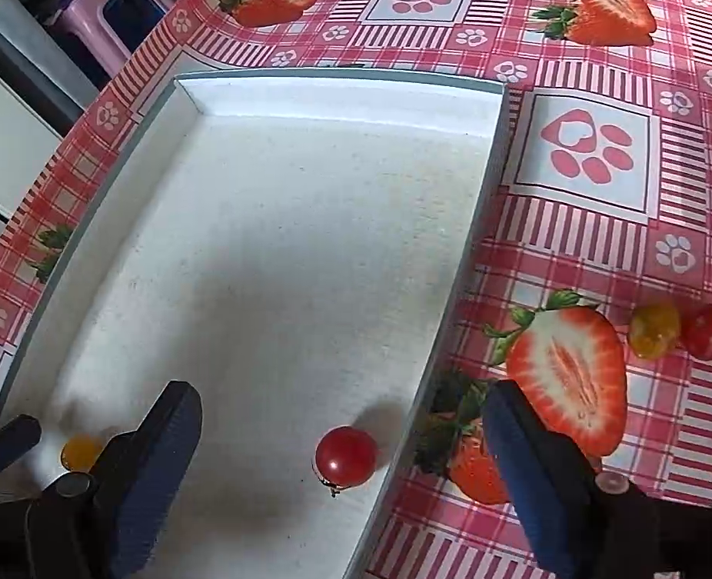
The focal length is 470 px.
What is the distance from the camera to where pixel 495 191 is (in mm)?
205

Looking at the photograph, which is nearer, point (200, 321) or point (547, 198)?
point (547, 198)

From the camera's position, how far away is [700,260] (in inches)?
6.45

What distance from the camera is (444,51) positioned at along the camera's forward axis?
10.05 inches

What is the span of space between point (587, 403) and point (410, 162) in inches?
5.38

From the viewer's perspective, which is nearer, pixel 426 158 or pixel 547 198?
pixel 547 198

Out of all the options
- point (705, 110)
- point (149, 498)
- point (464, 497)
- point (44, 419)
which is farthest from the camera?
point (44, 419)

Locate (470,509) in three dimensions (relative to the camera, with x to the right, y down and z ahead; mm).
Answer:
(42, 81, 157)

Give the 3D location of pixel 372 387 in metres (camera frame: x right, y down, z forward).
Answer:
(0.007, 0.039, 0.184)

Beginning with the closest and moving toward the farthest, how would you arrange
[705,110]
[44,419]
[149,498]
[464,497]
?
[149,498]
[464,497]
[705,110]
[44,419]

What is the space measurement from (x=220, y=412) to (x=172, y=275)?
8.3 cm

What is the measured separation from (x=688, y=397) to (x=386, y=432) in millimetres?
120

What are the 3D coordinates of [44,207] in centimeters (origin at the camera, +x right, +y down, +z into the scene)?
(-19.5, -4.9, 24.7)

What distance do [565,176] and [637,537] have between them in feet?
0.570

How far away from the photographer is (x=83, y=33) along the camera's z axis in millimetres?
1023

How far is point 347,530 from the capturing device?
0.535 ft

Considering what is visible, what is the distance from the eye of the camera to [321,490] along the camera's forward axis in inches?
6.80

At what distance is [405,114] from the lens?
0.754ft

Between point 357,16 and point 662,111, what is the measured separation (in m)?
0.215

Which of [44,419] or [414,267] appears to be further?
[44,419]

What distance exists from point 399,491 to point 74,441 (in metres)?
0.158

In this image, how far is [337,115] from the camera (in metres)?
0.250

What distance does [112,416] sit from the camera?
213 mm
